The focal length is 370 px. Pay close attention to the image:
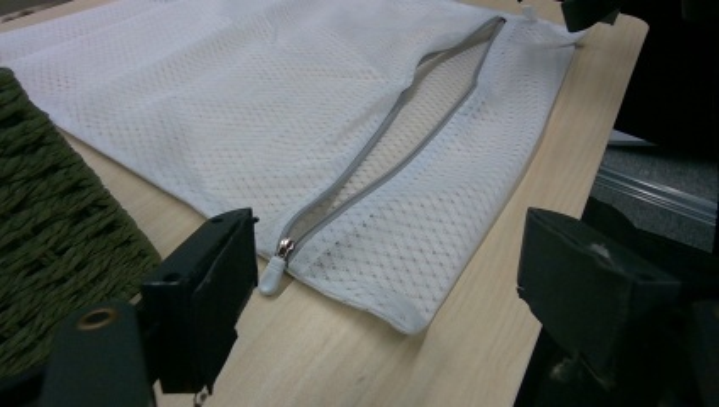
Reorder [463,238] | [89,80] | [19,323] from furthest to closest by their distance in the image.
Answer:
[89,80]
[463,238]
[19,323]

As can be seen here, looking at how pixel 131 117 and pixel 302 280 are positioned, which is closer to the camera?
pixel 302 280

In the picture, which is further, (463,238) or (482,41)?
(482,41)

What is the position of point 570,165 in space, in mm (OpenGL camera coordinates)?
(151, 28, -262)

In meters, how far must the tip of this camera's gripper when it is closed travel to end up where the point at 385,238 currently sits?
0.103

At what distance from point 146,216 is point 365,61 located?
0.765 feet

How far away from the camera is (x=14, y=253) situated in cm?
13.7

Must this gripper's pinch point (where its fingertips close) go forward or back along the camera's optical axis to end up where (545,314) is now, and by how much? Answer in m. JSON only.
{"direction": "back", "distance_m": 0.029}

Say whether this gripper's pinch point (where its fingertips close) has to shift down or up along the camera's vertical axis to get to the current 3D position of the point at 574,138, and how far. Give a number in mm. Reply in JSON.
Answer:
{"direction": "up", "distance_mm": 58}

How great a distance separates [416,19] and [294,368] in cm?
38.8

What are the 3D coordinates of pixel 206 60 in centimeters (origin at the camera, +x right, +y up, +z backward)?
(-14.5, 13.5, -34.4)

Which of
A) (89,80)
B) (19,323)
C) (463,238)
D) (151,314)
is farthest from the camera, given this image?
(89,80)

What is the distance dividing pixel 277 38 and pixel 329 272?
0.927ft

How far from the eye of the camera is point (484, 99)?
31.5 cm

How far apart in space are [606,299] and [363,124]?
0.771 feet

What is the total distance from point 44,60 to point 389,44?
1.057 ft

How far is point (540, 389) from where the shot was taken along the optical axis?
0.533 feet

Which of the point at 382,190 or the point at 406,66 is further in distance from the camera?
the point at 406,66

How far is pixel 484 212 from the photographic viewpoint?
231 millimetres

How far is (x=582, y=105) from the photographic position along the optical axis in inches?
12.29

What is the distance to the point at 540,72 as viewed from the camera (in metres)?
0.347

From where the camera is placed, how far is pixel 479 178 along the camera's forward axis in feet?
0.822

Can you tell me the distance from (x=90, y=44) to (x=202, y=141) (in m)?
0.209

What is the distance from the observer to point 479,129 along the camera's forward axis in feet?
0.941

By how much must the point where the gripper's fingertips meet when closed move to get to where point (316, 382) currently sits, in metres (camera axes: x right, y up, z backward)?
(-0.029, -0.073, -0.051)

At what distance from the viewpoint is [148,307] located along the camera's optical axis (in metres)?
0.065

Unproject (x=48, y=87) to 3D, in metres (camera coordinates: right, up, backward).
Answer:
(-0.261, 0.098, -0.306)
